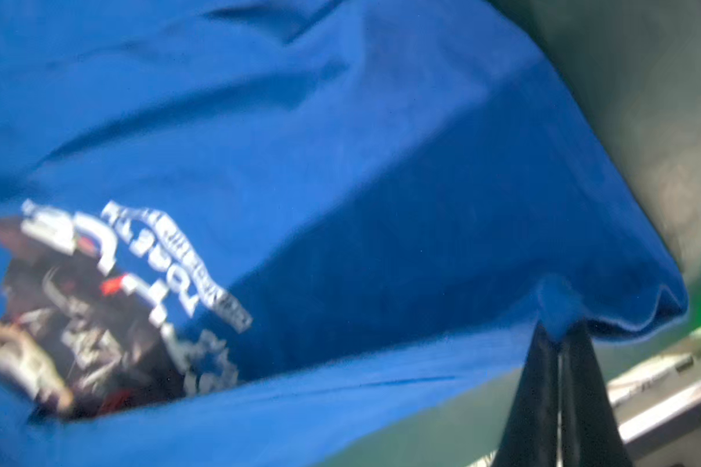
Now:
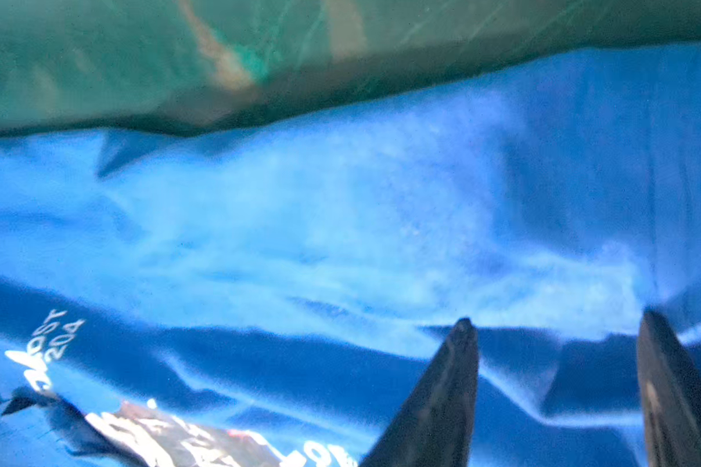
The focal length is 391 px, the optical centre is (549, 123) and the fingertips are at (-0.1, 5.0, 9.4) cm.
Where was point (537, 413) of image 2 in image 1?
[282, 45]
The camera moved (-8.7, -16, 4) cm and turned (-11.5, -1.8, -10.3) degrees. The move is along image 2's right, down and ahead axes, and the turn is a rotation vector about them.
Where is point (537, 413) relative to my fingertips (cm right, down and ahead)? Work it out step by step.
In image 1: (282, 45)
Lens distortion: small
Without the rotation = (282, 45) rotated by (11.5, 1.8, 10.3) degrees = (307, -88)
Shift in y = -88 - 413 = -501 px
Pixels from centre = -88 - 123 = -211 px
Depth = (focal length * move down - pixels from centre * move ahead) / shift = (391 * (-16) - (-211) * 4) / (-501) = (-6256 - (-844)) / (-501) = -5412 / (-501) = 10.8 cm
Right of the camera ~ -0.3 cm
Down from the camera ~ 7.6 cm
Offset = (right, down, depth) - fingertips = (-0.3, 7.6, 10.8) - (-0.1, 5.0, 9.4) = (-0.2, 2.6, 1.4) cm
If I closed now, would that point be between the fingertips? no
